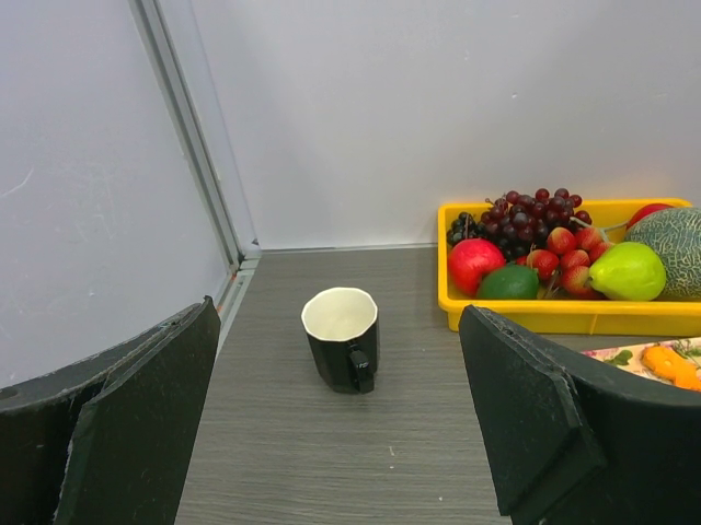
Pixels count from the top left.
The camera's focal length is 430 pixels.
For the fingertips to be even with the black cup, the arm must advance 19.5 centimetres.
For the fingers to line up with the black cup, the hand should shift 0.9 centimetres to the left.
